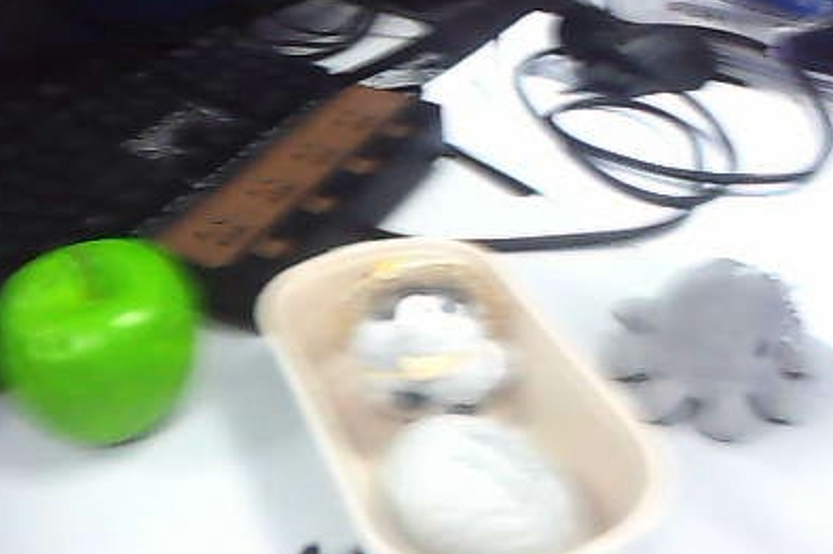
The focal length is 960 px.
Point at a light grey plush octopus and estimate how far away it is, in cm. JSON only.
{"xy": [709, 343], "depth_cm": 41.4}
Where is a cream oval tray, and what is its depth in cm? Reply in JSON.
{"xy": [620, 430], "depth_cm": 35.9}
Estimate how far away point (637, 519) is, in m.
0.319
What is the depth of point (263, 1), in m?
0.797
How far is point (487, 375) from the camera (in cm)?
39.9
